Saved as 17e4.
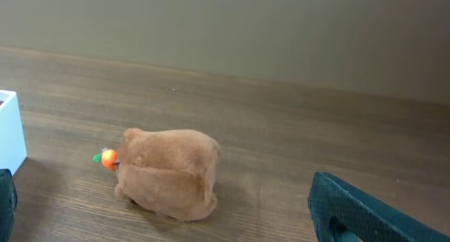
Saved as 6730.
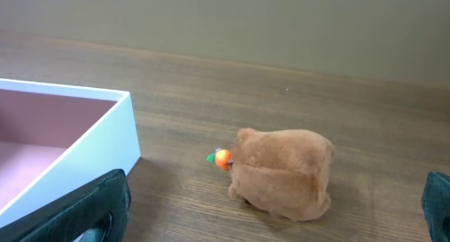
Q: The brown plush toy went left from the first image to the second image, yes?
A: no
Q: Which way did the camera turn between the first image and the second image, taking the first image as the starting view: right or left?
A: left
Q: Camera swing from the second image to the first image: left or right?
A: right
